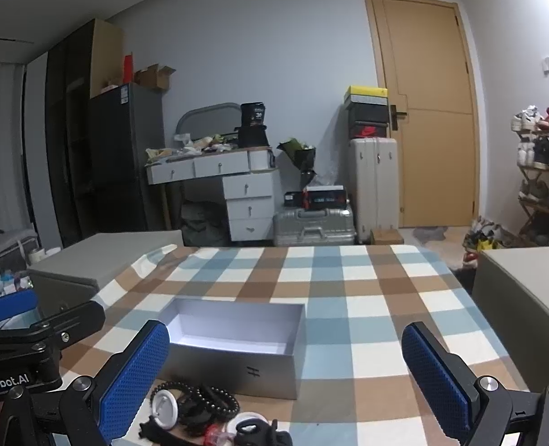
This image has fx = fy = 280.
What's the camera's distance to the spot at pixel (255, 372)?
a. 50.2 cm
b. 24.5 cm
b
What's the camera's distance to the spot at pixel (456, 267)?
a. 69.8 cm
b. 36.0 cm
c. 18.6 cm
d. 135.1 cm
d
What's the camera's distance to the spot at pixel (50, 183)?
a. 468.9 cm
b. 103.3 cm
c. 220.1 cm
c
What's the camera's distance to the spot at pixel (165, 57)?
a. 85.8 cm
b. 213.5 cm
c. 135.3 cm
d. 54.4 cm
b
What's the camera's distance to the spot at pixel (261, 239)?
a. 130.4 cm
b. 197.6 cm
b
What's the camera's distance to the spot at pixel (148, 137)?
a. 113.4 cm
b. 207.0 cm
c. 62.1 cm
b
